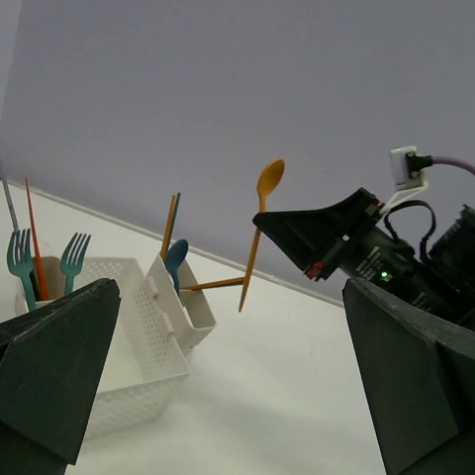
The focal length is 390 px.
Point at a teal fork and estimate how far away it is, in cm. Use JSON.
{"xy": [71, 261], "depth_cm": 38.9}
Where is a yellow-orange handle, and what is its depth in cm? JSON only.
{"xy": [254, 249], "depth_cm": 44.1}
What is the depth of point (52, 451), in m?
0.10
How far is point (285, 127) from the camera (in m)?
0.71
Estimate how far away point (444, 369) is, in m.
0.07
